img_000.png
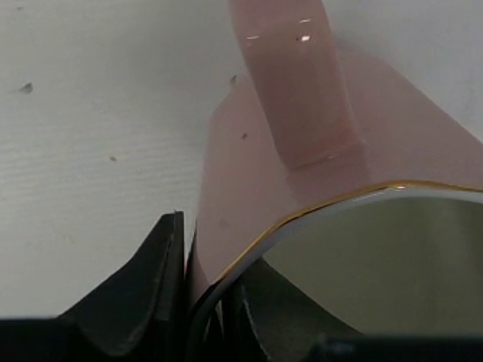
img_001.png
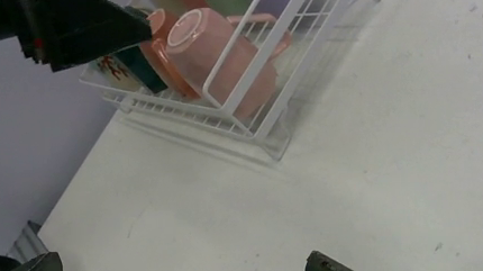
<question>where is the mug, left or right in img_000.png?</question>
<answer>right</answer>
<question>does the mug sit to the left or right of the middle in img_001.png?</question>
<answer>left</answer>
